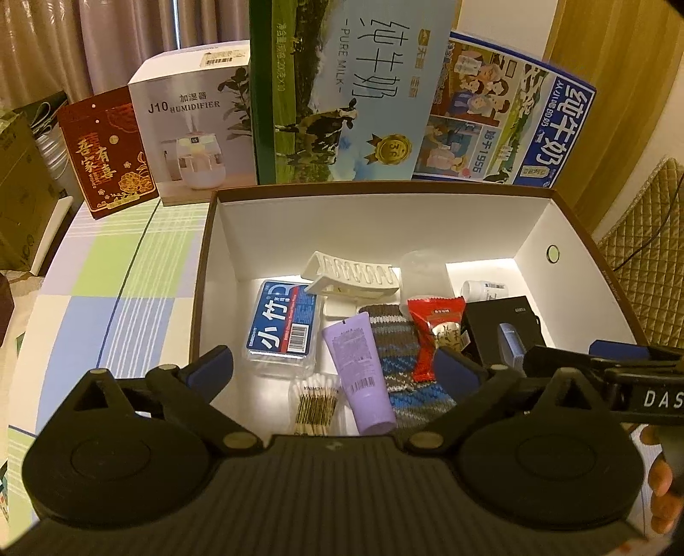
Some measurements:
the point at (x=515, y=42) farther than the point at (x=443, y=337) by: 17.5 centimeters
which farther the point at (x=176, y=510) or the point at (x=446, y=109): the point at (x=446, y=109)
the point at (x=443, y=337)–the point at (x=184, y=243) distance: 29.3 centimeters
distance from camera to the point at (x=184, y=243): 34.2 centimeters
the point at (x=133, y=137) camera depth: 30.2 centimeters
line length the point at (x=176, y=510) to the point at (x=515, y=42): 71.1 centimeters
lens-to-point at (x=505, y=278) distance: 34.4 centimeters
